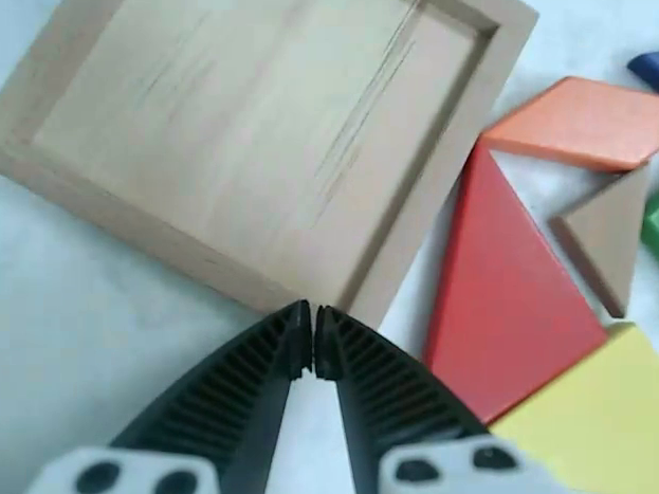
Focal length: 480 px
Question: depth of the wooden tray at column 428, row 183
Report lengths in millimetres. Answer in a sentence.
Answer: The distance between the camera and the wooden tray at column 428, row 183 comes out to 131 mm.

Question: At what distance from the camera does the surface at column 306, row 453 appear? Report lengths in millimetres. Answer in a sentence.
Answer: The surface at column 306, row 453 appears at a camera distance of 132 mm.

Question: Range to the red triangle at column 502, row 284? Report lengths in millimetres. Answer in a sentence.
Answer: The red triangle at column 502, row 284 lies at roughly 132 mm from the camera.

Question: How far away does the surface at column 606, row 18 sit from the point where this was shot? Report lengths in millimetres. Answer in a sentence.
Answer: Seen from the camera, the surface at column 606, row 18 lies at a depth of 144 mm.

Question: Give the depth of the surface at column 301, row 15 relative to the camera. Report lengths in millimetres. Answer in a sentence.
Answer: From the lens, the surface at column 301, row 15 is about 136 mm away.

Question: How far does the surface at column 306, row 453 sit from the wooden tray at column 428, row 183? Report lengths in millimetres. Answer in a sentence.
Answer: The distance from the wooden tray at column 428, row 183 to the surface at column 306, row 453 is 82 mm.

